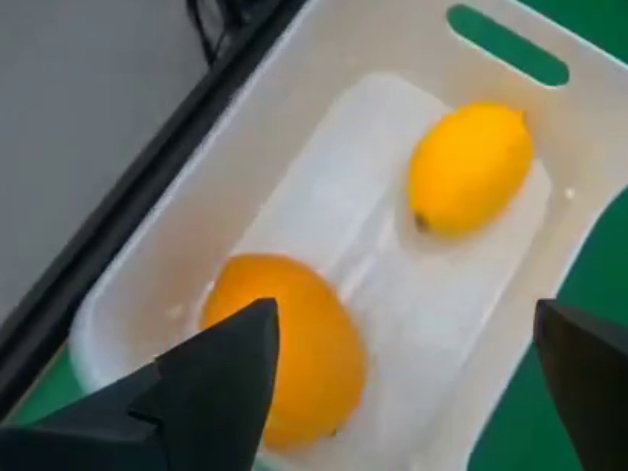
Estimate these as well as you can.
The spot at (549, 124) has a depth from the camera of 8.1 inches.
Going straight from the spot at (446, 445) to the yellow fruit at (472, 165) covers 5.1 inches.
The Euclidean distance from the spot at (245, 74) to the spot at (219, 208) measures 3.7 inches.
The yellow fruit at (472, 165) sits 8.2 inches from the camera.
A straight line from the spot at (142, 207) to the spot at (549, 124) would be 7.5 inches long.
